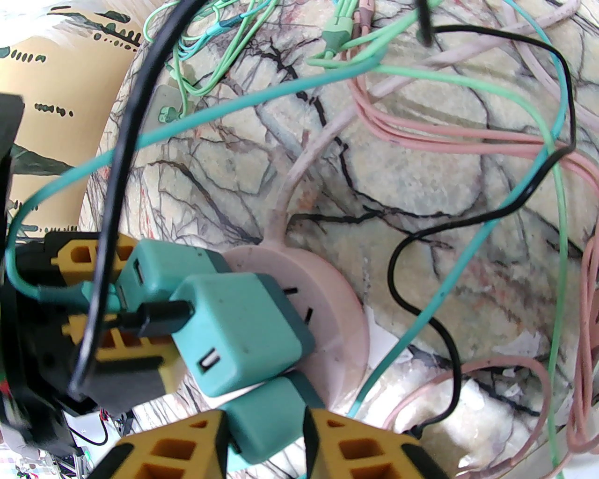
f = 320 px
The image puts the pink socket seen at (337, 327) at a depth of 11.7 centimeters.
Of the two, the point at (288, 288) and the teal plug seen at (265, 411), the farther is the point at (288, 288).
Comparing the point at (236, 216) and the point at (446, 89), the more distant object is the point at (236, 216).
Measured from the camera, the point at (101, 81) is 43.6 centimeters away.
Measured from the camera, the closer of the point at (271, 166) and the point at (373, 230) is the point at (373, 230).
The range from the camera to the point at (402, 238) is 13.1 centimeters.
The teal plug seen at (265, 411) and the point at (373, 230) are 9.2 centimeters apart.
